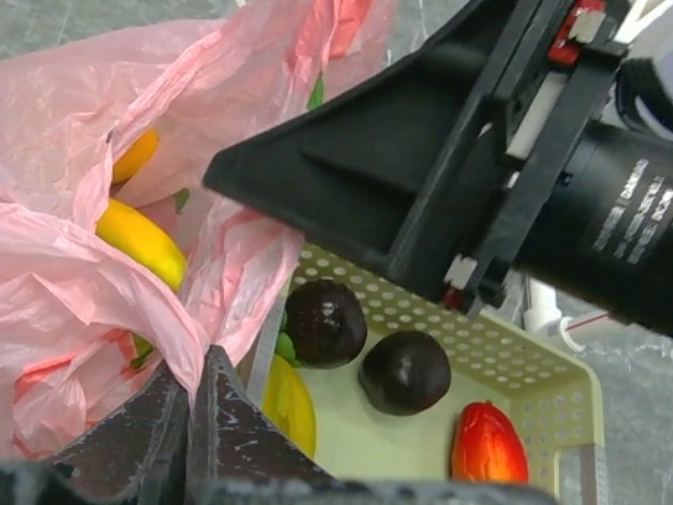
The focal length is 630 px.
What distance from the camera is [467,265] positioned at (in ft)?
0.65

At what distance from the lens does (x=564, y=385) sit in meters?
0.55

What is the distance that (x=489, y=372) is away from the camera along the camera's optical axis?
1.860 ft

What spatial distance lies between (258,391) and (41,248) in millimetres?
227

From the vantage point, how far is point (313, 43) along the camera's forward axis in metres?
0.22

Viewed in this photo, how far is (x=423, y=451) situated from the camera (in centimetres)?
51.4

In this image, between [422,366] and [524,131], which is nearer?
[524,131]

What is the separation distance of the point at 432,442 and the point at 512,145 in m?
0.37

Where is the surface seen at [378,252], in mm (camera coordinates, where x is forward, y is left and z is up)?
(185, -11, 0)

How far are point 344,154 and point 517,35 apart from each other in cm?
5.6

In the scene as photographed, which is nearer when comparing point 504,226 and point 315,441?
point 504,226

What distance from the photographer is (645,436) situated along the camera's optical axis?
0.70m

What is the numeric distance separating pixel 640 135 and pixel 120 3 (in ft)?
1.50

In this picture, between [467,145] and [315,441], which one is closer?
[467,145]

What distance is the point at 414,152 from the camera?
19.0cm

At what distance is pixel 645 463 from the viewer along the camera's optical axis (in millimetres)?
679

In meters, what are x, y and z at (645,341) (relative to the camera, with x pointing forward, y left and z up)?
(0.768, -0.341, -0.101)

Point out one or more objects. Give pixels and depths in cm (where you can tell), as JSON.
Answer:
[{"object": "basket", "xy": [568, 400], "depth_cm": 54.4}, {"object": "oval fruit", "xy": [284, 410]}, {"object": "mango-like fruit", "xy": [483, 444], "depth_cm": 50.2}]
